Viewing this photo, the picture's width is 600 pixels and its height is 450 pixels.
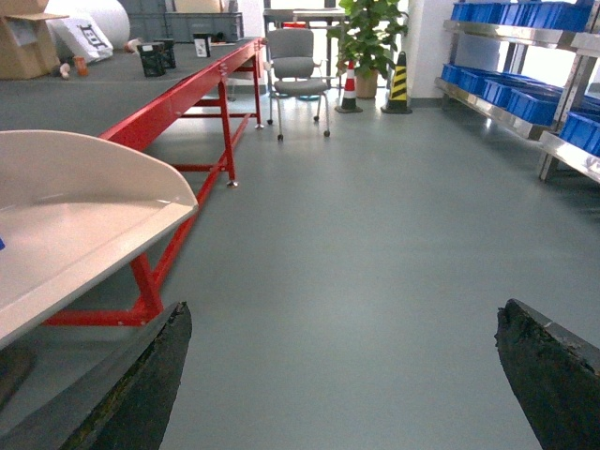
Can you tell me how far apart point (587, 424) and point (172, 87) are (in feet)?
5.41

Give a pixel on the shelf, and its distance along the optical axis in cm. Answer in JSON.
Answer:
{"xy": [529, 129], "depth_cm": 250.5}

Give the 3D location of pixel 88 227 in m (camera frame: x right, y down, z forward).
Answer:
(-0.174, -0.001, 0.295)

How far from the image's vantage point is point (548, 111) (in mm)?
2491

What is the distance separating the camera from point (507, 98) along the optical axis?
2.88 meters

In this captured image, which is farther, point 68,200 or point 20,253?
point 68,200

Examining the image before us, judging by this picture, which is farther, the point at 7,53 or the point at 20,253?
the point at 7,53

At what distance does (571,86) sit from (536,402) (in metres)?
2.90

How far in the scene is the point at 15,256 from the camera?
264 mm

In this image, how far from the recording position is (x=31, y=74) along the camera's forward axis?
1.65m

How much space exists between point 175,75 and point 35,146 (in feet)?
5.27

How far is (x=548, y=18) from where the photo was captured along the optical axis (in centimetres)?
232.7

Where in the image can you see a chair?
(297, 67)

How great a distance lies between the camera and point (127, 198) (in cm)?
32.7

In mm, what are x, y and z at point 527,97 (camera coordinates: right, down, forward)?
(1596, -941, 2610)

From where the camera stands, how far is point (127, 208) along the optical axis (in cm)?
31.7

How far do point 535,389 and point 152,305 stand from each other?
130.3cm

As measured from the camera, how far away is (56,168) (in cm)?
32.0

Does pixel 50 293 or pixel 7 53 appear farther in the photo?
pixel 7 53
